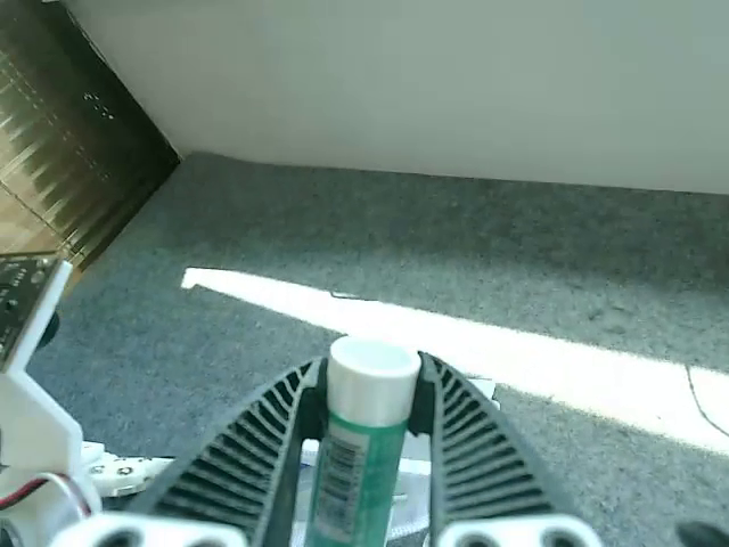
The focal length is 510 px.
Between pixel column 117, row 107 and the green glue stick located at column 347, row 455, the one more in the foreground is the green glue stick located at column 347, row 455.
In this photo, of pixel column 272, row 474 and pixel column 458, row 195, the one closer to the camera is pixel column 272, row 474.
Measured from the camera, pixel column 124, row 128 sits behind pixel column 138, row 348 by 6.8 inches.
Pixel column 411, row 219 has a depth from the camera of 20.8 inches.
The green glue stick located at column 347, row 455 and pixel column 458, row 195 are 17.2 inches apart.
